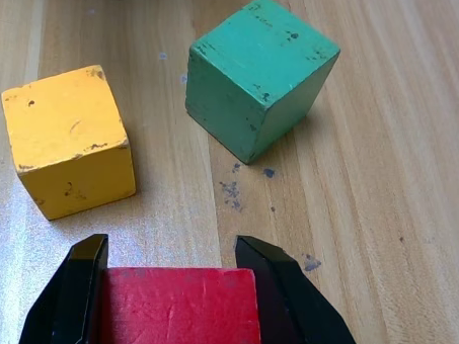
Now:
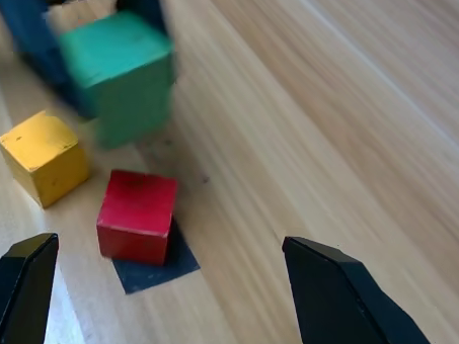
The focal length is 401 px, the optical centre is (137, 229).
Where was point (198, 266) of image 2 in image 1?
out of view
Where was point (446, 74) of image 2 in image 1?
out of view
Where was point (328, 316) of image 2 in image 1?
on the gripper
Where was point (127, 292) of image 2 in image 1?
out of view
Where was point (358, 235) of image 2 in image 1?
out of view
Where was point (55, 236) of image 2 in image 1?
on the gripper
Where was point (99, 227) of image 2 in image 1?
hidden
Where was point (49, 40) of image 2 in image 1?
out of view
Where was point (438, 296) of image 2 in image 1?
out of view
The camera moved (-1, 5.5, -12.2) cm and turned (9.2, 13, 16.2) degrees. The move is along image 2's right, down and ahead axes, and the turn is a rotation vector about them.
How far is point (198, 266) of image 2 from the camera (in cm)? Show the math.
In image 1: out of view, so can't triangulate
Depth ≈ 24.5 cm
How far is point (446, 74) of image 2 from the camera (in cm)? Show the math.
In image 1: out of view, so can't triangulate
Depth ≈ 32.4 cm
